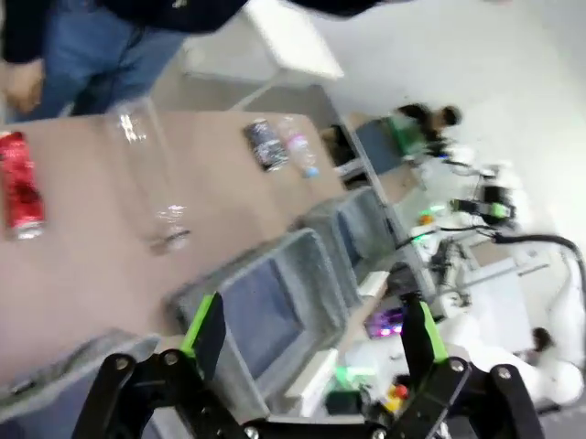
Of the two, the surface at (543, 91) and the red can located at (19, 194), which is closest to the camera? the red can located at (19, 194)
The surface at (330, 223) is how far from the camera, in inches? 26.5 in
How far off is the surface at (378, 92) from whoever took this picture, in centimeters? 316.1 cm
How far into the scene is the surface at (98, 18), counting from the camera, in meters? 0.396 m
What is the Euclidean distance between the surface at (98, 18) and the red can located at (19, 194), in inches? 12.4 in
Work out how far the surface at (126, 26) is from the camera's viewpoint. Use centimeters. 43.6 cm
